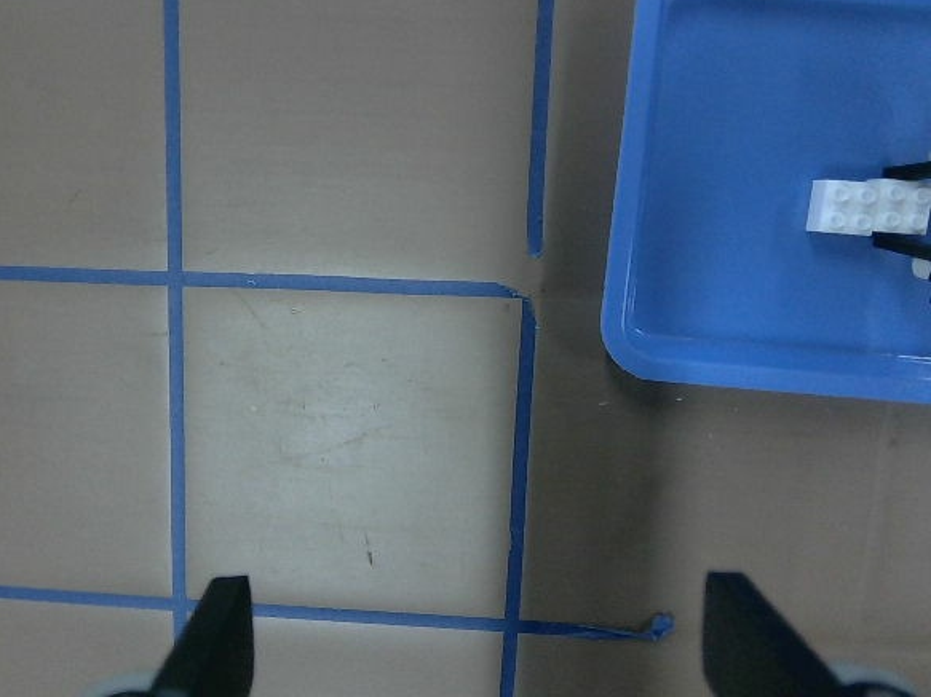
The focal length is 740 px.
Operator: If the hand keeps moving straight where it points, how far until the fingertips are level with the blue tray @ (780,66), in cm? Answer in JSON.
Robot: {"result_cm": 32.7}
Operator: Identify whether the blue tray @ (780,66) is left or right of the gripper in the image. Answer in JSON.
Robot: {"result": "right"}
